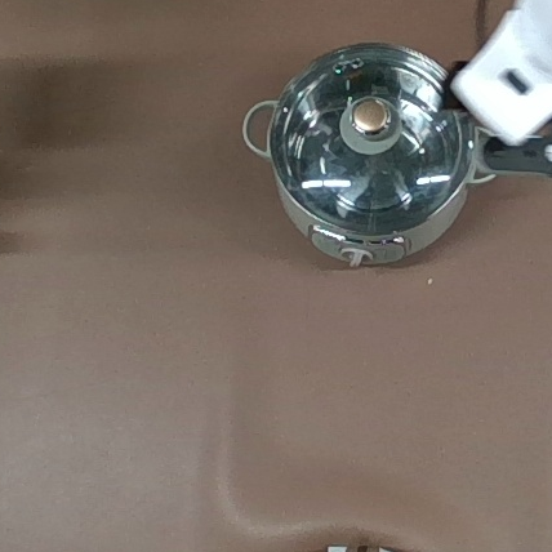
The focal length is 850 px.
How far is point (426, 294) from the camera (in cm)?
106.3
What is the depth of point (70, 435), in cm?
101.6
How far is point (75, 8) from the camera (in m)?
1.219
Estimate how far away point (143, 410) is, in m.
1.024
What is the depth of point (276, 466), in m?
0.996
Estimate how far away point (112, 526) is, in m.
0.979
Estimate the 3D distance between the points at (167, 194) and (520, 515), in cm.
58.5
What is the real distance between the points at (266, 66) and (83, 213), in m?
0.315
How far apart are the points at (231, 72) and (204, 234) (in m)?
0.230
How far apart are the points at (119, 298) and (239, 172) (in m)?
0.222
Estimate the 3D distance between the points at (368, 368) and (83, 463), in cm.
35.5
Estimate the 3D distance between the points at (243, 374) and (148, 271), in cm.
18.3
